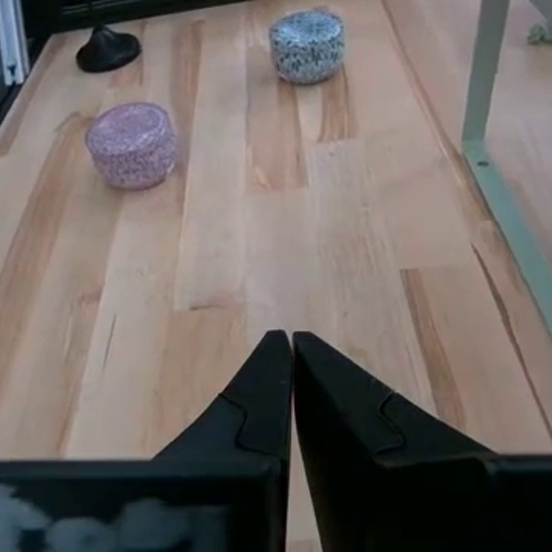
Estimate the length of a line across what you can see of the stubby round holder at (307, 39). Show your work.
True size ≈ 6.0 cm
Opposite edges: (271, 51), (344, 43)
Size in the image = √((344 − 271)² + (51 − 43)²) = 73 px
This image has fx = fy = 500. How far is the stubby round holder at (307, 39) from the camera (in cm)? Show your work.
Depth = focal length × true size / size in the image = 500 × 6.0 / 73 = 41.1 cm
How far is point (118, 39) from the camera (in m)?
0.510
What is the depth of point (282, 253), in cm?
30.4
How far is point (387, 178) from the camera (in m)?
0.333
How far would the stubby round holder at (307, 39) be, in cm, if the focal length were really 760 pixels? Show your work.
Depth = focal length × true size / size in the image = 760 × 6.0 / 73 = 62.5 cm
